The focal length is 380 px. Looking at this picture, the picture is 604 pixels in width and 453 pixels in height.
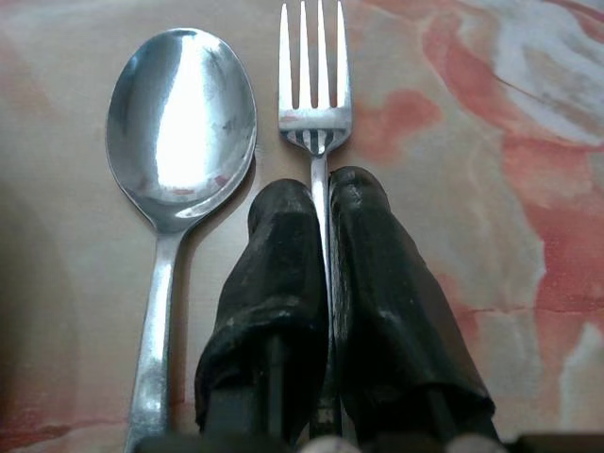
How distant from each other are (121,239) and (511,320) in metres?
0.107

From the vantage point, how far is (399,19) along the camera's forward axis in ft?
0.530

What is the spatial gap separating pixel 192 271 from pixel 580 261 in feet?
0.373

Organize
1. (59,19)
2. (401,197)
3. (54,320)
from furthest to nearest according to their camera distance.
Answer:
(59,19), (401,197), (54,320)

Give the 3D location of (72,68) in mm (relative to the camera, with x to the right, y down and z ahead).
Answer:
(-77, -53, 128)

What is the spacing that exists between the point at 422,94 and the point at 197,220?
95 mm

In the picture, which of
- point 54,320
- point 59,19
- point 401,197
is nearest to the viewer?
point 54,320

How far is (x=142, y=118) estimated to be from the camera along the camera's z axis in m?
0.105

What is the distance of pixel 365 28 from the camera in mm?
154

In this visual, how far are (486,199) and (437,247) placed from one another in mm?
27

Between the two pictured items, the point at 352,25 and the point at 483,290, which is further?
the point at 352,25

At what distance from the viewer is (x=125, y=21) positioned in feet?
0.467

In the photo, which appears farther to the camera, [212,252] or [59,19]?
[59,19]

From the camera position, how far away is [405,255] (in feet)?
0.239

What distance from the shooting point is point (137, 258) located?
0.097m

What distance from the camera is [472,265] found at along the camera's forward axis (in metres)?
0.109

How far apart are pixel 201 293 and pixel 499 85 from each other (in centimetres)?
13.9

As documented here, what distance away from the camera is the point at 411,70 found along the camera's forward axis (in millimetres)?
146

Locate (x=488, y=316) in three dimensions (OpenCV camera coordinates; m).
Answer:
(0.052, 0.025, 0.103)

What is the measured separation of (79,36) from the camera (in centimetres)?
13.6

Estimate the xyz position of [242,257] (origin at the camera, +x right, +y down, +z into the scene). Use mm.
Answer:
(-13, 8, 89)

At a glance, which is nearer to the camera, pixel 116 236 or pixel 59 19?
pixel 116 236

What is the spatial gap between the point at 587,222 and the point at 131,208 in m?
0.140
